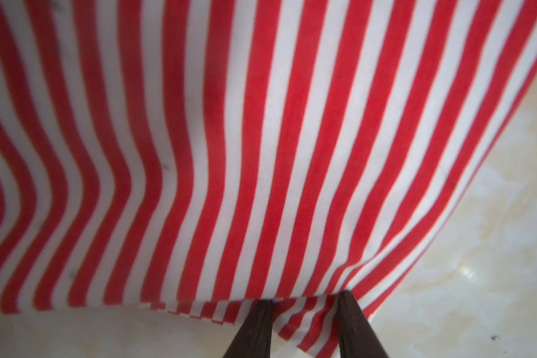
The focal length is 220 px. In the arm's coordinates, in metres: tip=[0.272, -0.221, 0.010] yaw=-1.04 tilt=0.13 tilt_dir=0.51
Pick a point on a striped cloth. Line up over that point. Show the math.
Striped cloth: pixel (184, 215)
Going straight down, the gripper lands at: (299, 312)
Gap right in the image ≈ -0.039 m
Gap up in the image ≈ 0.047 m
Image right, in the arm's axes = (cos(yaw), sin(yaw)) = (cos(-1.04), sin(-1.04)) = (0.506, -0.862)
Image up, in the arm's axes = (-sin(yaw), cos(yaw)) = (0.862, 0.506)
Move = gap right × image right + gap up × image up = -0.039 × (0.506, -0.862) + 0.047 × (0.862, 0.506) = (0.021, 0.057) m
Goal = tip + move = (0.272, -0.221) + (0.021, 0.057) = (0.293, -0.164) m
Distance to move = √(0.021² + 0.057²) = 0.061 m
Already lined up (within 0.02 m)? 0.061 ≥ 0.02, so no
